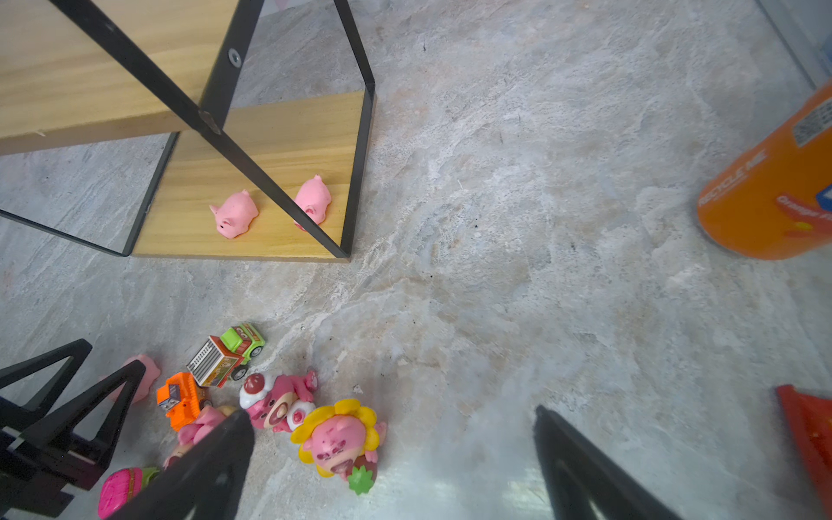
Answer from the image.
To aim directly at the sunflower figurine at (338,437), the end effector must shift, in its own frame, down.
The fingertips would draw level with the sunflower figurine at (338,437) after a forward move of 5 cm.
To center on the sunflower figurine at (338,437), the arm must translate left.
